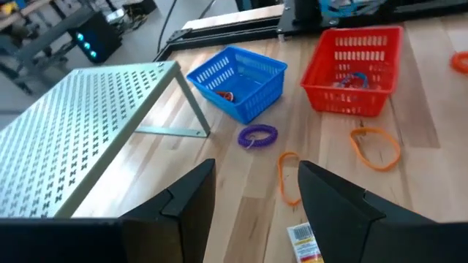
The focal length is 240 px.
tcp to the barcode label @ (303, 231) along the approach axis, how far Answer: Around 96 millimetres
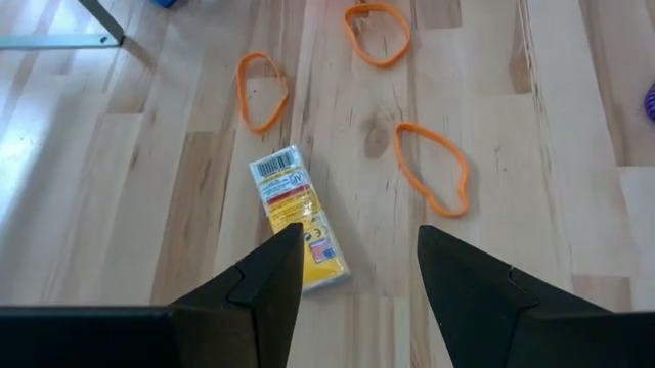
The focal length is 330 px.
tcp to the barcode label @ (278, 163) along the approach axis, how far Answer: Around 127 millimetres
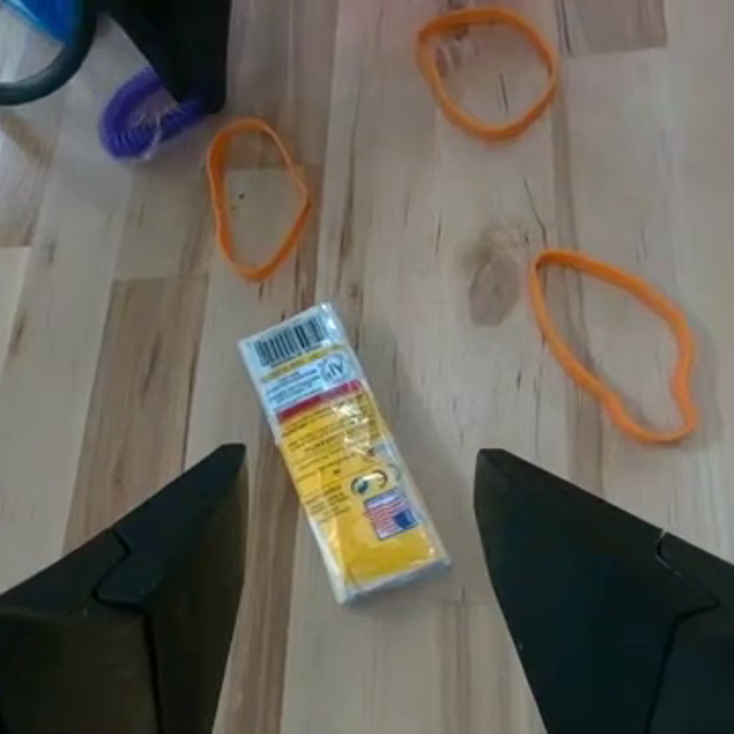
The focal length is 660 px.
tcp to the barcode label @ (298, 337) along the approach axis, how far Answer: Around 126 millimetres
